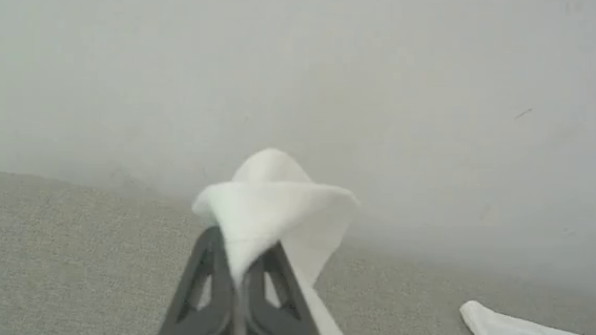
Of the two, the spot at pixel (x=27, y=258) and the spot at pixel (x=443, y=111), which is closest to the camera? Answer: The spot at pixel (x=27, y=258).
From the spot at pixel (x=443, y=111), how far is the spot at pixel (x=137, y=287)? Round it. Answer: 33 cm.
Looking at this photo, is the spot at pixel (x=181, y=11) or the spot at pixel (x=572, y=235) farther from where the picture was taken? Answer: The spot at pixel (x=572, y=235).
